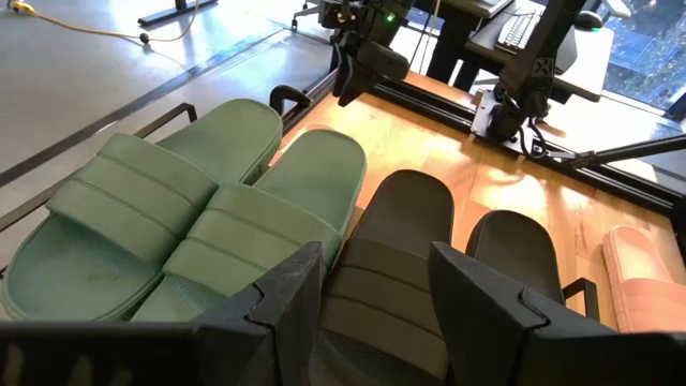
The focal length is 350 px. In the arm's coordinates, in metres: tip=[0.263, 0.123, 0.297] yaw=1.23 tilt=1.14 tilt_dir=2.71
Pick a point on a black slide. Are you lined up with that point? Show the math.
Black slide: pixel (379, 346)
Where the gripper would land if lowered straight down: (329, 372)
Gap right in the picture ≈ 0.026 m
Gap up in the picture ≈ 0.013 m
Picture right, in the arm's axes = (cos(yaw), sin(yaw)) = (cos(1.23), sin(1.23)) = (0.334, 0.942)
Picture up, in the arm's axes = (-sin(yaw), cos(yaw)) = (-0.942, 0.334)
Move = gap right · picture right + gap up · picture up = 0.026 · (0.334, 0.942) + 0.013 · (-0.942, 0.334) = (-0.004, 0.029) m
Target = tip + move = (0.263, 0.123) + (-0.004, 0.029) = (0.259, 0.152) m
Distance to move = √((-0.004)² + 0.029²) = 0.029 m
Lined up (within 0.02 m)? 0.029 ≥ 0.02, so no
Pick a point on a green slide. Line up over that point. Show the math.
Green slide: pixel (127, 207)
Where the gripper would land if lowered straight down: (329, 372)
Gap right in the picture ≈ -0.127 m
Gap up in the picture ≈ 0.074 m
Picture right, in the arm's axes = (cos(yaw), sin(yaw)) = (cos(1.23), sin(1.23)) = (0.334, 0.942)
Picture up, in the arm's axes = (-sin(yaw), cos(yaw)) = (-0.942, 0.334)
Move = gap right · picture right + gap up · picture up = -0.127 · (0.334, 0.942) + 0.074 · (-0.942, 0.334) = (-0.112, -0.095) m
Target = tip + move = (0.263, 0.123) + (-0.112, -0.095) = (0.151, 0.028) m
Distance to move = √((-0.112)² + (-0.095)²) = 0.147 m
Lined up before moving (within 0.02 m)? 0.147 ≥ 0.02, so no
